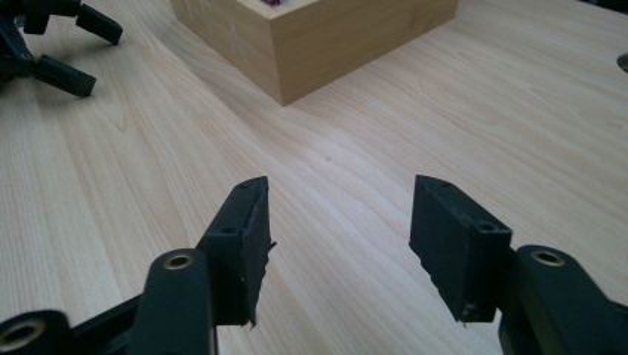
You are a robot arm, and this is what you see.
- I want to know how far point (273, 18) is from the camera.
- 21.6 centimeters
- Give the pixel coordinates of the table.
- (348, 184)
- Can you tell if point (233, 228) is closer to the camera than point (544, 124)? Answer yes or no.
- yes
